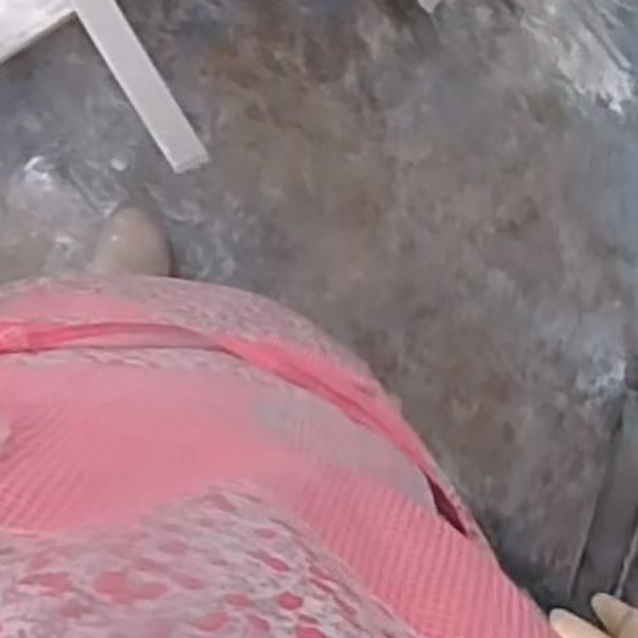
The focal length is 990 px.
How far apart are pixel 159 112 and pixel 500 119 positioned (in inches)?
19.22

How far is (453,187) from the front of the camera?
4.007 ft

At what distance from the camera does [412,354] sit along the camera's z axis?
122.2cm

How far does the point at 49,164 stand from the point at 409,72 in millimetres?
449

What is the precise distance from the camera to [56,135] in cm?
117.4

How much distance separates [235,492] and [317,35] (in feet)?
3.407

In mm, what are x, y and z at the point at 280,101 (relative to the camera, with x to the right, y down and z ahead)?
(-47, -270, 1201)

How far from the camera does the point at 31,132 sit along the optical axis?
3.848ft

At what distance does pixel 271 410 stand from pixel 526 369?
90.3 cm

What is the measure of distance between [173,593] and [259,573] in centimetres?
1.9

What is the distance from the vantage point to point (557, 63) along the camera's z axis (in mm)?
1227

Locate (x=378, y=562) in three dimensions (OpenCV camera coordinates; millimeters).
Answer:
(16, 61, 259)

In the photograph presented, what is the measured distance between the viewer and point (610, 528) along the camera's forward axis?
120.3 centimetres

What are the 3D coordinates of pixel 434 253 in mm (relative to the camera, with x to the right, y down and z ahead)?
(146, -83, 1220)

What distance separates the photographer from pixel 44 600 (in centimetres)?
18.6

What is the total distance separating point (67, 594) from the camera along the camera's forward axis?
0.613ft

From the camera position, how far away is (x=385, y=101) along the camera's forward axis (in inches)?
47.68
